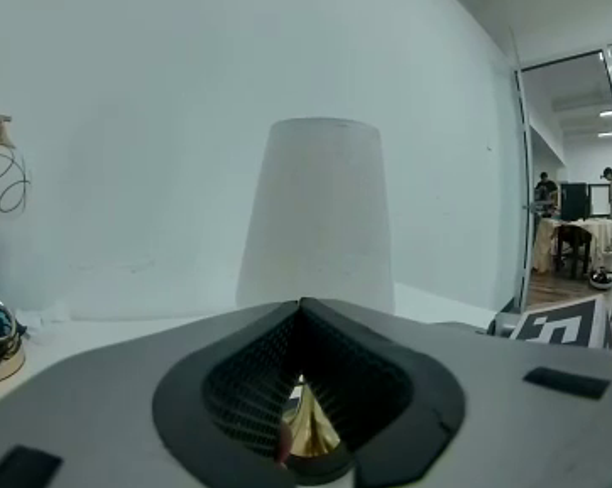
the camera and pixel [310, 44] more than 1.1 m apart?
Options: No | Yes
No
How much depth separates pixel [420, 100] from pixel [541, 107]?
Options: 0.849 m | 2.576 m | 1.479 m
0.849 m
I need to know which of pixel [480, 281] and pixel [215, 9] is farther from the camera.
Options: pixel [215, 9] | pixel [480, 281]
pixel [480, 281]
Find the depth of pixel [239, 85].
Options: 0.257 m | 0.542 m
0.542 m
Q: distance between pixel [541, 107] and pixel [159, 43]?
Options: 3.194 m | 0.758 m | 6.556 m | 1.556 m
3.194 m
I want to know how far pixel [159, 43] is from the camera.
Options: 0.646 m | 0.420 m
0.420 m
